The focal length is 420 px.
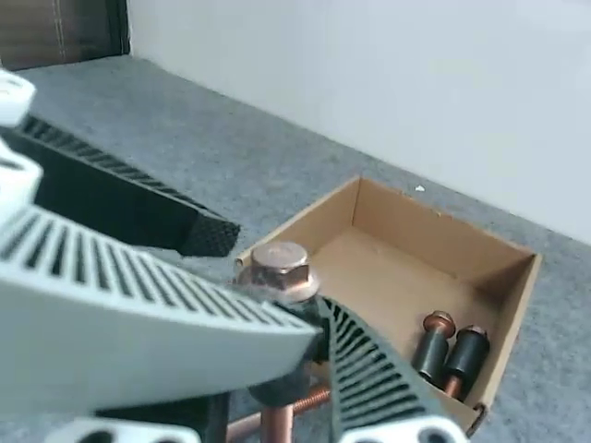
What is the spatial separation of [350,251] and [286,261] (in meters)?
0.246

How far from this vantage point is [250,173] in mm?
438

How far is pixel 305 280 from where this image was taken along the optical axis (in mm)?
106

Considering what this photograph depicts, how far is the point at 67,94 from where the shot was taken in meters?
0.539

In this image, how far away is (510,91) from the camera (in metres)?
0.399

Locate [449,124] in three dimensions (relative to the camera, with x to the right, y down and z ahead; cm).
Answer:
(15.2, -10.4, 44.4)

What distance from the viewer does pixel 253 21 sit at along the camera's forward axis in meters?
0.537

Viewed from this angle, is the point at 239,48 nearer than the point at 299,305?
No

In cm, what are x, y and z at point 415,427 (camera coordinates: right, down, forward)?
(1.9, 3.7, 7.5)

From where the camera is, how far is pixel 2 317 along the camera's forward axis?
50mm

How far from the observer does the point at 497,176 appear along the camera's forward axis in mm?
437

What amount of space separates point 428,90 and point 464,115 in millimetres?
46

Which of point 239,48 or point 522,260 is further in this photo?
point 239,48

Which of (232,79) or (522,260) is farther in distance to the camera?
(232,79)

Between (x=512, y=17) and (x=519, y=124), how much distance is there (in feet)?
0.318

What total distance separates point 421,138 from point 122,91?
1.333 ft

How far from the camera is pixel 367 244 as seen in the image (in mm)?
357

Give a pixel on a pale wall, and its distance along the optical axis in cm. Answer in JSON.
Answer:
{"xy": [369, 83], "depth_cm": 47.7}
